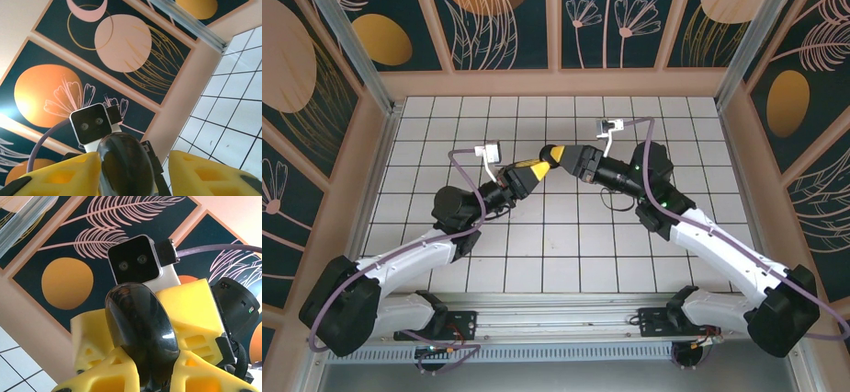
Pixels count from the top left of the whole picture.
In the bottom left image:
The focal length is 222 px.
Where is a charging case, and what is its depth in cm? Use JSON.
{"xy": [141, 333], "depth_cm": 8.1}
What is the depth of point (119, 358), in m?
0.082
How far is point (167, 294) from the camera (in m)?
0.111
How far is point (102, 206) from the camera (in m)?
0.761
